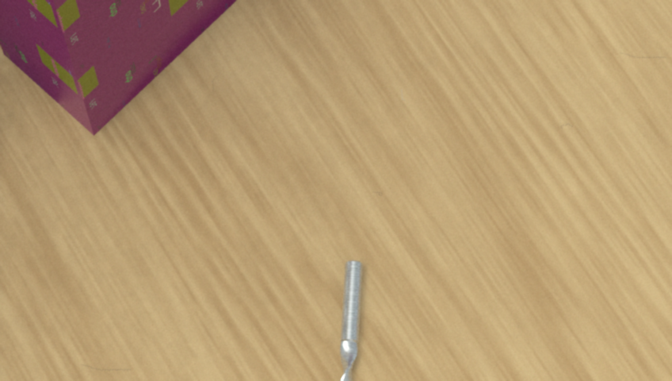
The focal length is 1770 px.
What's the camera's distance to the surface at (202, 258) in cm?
76.8cm
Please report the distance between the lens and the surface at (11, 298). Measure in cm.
76.0cm
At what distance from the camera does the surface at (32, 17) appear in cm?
70.4cm
